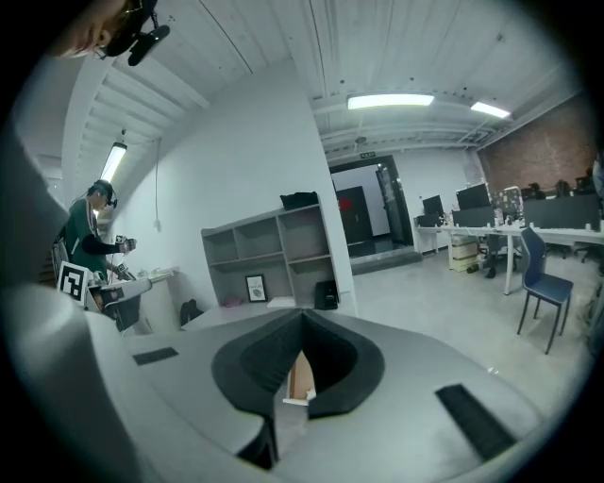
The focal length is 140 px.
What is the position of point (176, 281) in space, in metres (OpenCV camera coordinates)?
(-1.350, 0.491, 1.164)

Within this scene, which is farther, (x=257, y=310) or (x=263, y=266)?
(x=263, y=266)

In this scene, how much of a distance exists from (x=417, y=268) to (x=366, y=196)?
7.753 feet

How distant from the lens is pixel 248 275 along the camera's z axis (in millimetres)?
976

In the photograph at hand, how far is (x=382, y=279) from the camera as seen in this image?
2.467 m

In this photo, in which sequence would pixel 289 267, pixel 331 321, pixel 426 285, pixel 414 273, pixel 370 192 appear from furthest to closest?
pixel 370 192
pixel 414 273
pixel 426 285
pixel 289 267
pixel 331 321

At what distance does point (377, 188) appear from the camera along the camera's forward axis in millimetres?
3774

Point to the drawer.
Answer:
(300, 376)

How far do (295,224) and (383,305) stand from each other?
1701mm

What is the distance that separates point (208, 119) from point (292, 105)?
0.907 meters

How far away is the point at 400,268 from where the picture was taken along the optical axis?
2745 mm

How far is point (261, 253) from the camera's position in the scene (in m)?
0.954

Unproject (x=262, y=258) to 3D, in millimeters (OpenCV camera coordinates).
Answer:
(-281, 163, 956)

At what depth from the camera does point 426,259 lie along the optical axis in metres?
2.715

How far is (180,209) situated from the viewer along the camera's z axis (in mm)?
1107

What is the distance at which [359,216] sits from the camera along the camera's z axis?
386.6 cm

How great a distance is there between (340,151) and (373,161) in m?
0.962

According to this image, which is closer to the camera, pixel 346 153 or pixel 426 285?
pixel 426 285
